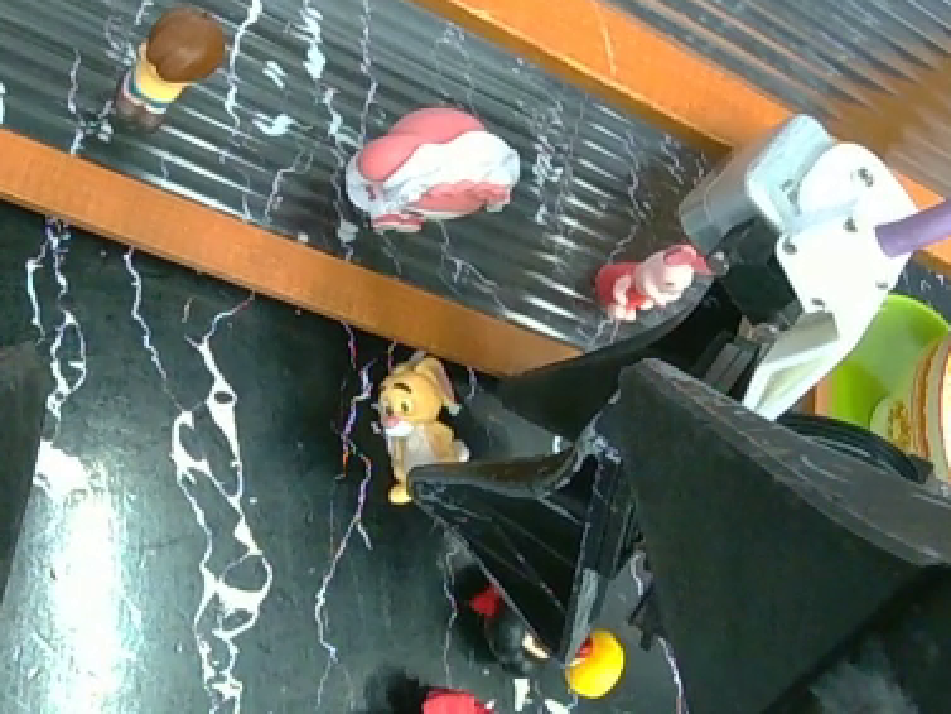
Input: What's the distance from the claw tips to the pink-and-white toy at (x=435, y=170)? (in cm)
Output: About 17.9 centimetres.
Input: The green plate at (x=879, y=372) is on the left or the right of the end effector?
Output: Going by the photo, right.
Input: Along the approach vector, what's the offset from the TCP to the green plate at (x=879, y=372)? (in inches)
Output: The green plate at (x=879, y=372): 7.5 inches.
